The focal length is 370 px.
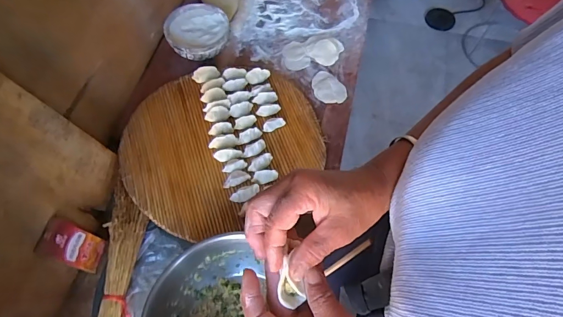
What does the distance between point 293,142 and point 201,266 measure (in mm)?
300

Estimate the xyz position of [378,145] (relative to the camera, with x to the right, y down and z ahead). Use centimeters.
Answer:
(38.4, -5.3, 146.3)

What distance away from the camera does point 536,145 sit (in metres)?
0.200

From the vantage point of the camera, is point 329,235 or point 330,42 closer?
point 329,235

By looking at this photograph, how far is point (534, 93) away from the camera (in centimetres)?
21.3

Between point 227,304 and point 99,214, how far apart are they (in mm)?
290

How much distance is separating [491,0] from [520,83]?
76.20 inches

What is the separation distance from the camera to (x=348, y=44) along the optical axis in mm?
903

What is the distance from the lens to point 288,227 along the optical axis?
0.990 feet

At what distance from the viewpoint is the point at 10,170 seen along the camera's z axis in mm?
536

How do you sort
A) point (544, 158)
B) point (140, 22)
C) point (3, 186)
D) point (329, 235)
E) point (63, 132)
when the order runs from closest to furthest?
point (544, 158) < point (329, 235) < point (3, 186) < point (63, 132) < point (140, 22)

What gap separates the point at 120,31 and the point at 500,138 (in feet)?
2.636

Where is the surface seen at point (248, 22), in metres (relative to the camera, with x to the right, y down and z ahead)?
(-0.083, -0.345, 0.938)

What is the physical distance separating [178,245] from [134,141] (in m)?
0.232

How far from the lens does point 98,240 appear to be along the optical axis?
0.669 metres

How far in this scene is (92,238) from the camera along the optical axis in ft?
2.155

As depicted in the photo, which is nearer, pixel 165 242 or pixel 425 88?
pixel 165 242

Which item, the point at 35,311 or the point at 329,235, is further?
the point at 35,311

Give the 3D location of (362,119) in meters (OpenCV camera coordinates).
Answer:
(0.327, -0.156, 1.491)

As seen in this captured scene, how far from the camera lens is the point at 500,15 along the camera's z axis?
170.4cm

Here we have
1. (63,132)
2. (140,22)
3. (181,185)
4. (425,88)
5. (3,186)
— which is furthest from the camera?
(425,88)

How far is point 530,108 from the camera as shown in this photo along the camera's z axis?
21.1 cm

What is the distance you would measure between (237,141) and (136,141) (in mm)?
204
